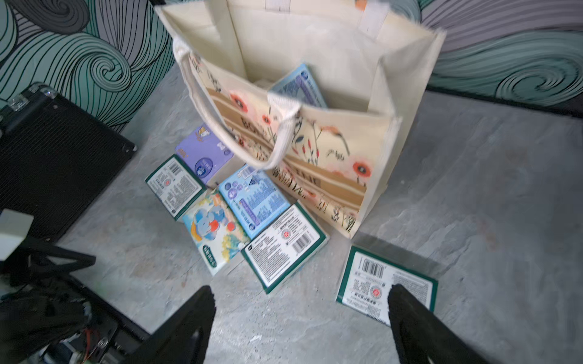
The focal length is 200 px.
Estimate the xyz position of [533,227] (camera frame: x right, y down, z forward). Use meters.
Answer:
(0.452, 0.086, 0.391)

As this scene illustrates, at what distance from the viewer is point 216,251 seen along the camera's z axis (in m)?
0.388

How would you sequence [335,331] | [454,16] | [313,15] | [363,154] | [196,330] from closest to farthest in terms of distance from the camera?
[196,330], [363,154], [313,15], [335,331], [454,16]

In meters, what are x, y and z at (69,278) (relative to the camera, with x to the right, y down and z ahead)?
(-0.518, 0.209, 0.464)

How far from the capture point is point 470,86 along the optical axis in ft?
1.664

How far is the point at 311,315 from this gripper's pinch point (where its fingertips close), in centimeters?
33.9

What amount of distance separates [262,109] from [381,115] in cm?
13.3

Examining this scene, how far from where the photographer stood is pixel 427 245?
40.1 cm

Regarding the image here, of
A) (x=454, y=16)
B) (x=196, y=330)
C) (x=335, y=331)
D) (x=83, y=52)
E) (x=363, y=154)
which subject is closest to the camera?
(x=196, y=330)

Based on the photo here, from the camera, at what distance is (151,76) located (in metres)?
0.712

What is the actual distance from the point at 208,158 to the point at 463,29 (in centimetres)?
60.2

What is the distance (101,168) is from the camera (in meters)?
0.521

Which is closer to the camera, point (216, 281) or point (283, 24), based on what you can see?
point (283, 24)

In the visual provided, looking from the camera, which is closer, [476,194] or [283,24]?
[283,24]

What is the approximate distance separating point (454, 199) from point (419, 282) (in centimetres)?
19.6

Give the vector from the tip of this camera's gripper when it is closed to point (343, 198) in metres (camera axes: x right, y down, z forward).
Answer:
(0.077, -0.021, 0.246)

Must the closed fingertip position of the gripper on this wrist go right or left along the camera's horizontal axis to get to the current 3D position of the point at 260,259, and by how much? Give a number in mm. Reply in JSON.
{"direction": "left", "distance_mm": 67}

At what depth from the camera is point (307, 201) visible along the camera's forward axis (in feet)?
1.493

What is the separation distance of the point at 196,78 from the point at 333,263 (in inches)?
15.14

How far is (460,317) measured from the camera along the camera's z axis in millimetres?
356

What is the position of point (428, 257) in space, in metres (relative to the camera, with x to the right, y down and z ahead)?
(0.252, 0.139, 0.393)

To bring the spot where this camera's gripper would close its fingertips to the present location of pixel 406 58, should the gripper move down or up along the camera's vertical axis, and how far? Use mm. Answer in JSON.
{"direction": "up", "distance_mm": 158}

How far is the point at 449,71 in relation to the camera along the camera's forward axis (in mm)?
499

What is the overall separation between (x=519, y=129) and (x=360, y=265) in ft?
1.540

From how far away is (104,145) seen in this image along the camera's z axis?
50.5cm

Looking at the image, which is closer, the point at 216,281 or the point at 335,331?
the point at 335,331

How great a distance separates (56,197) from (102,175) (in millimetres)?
91
